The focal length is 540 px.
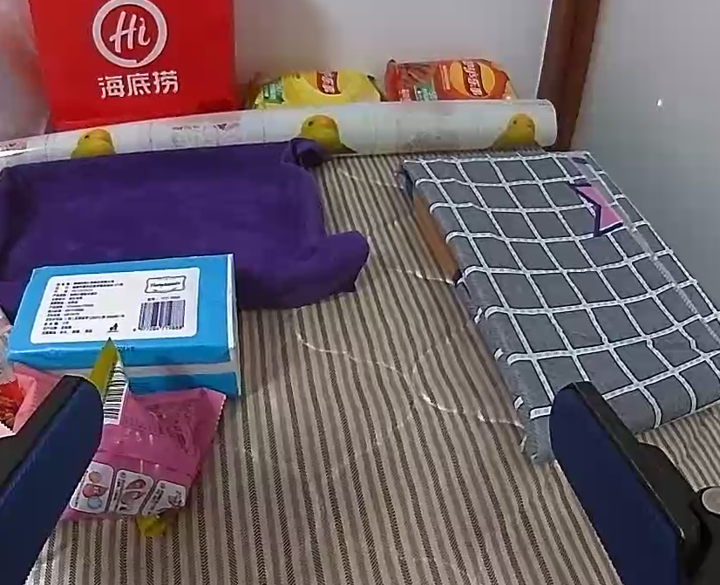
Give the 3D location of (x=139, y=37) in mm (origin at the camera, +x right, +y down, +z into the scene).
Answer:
(-236, -271, 497)

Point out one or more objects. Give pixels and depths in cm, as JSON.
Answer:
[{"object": "checked cloth", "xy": [569, 264], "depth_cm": 45.0}]

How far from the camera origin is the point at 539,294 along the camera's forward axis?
414 mm

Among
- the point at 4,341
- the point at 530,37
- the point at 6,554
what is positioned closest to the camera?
the point at 6,554

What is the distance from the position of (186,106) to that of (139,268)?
0.289 meters

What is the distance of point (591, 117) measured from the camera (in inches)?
28.22

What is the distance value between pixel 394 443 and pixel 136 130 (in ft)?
1.364

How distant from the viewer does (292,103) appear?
617 mm

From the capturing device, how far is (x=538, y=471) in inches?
12.91

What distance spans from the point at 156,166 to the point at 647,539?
0.555 meters

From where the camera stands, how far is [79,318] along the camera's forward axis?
32.0cm

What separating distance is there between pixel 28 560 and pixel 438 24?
752 millimetres

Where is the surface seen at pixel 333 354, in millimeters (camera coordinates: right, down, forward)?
(-19, 45, 394)

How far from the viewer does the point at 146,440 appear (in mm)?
265

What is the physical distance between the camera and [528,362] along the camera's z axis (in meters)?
0.356

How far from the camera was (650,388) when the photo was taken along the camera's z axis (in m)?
0.351

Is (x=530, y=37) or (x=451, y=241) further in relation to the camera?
(x=530, y=37)

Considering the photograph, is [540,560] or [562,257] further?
[562,257]
